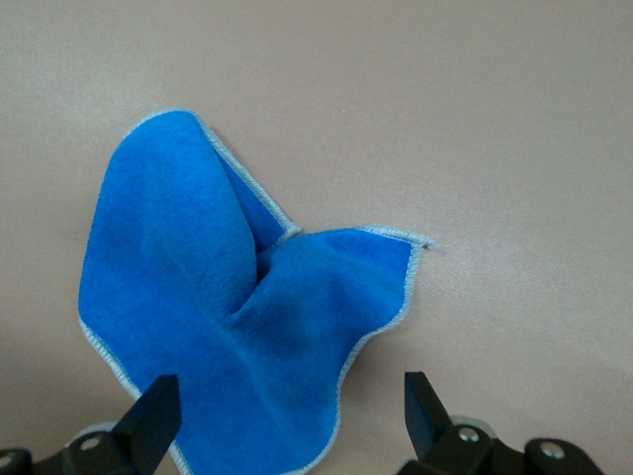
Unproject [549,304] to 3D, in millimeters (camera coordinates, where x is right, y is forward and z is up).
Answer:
(132, 217, -37)

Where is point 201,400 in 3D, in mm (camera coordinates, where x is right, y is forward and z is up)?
(-72, 235, -100)

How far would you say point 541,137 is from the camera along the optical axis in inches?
8.76

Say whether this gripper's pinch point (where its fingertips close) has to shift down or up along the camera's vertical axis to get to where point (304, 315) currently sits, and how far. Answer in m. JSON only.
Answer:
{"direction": "up", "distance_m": 0.021}

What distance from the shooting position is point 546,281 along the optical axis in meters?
0.218

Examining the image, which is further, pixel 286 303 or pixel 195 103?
pixel 195 103

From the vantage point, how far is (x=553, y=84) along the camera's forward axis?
0.223 m

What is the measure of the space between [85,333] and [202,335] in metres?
0.074

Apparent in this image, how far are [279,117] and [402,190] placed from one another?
0.089 metres

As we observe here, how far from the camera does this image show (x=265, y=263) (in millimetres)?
194

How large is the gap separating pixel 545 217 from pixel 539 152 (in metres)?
0.038

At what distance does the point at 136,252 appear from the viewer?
23.7 cm

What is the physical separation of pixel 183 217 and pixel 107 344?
0.367 feet

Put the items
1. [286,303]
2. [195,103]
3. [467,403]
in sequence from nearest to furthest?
1. [286,303]
2. [467,403]
3. [195,103]

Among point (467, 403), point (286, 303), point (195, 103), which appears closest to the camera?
point (286, 303)

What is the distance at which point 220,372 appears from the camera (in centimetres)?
23.5

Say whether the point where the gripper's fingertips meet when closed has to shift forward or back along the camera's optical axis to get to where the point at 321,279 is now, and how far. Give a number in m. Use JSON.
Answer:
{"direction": "forward", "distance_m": 0.032}

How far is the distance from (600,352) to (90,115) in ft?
1.145

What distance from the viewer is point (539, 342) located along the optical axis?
8.55 inches

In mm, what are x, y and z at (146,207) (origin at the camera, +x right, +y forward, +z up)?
(-100, 223, 19)

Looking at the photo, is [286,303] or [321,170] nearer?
[286,303]

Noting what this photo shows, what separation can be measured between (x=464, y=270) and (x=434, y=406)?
0.120 meters

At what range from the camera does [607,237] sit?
0.216 meters

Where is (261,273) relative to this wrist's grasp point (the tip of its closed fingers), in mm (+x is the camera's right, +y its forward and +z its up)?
(-18, 27, 43)

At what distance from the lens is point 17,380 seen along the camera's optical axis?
0.253 m

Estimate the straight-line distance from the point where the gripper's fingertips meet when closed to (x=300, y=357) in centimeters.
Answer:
3.3
